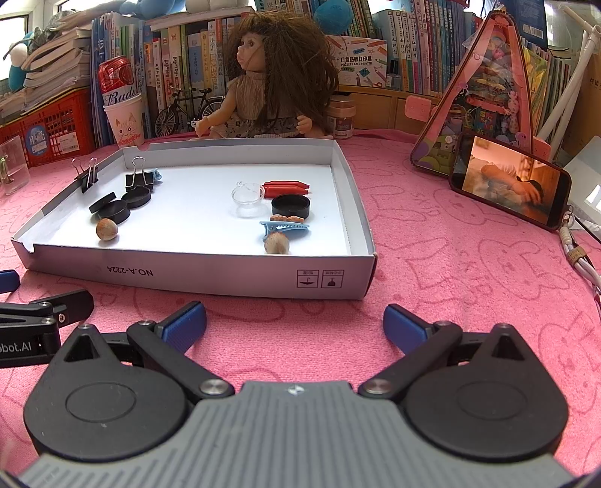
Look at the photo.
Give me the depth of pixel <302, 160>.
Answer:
I'd say 34.2 cm.
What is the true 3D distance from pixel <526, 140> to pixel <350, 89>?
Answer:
Straight line: 31.6 cm.
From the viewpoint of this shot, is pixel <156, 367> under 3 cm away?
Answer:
No.
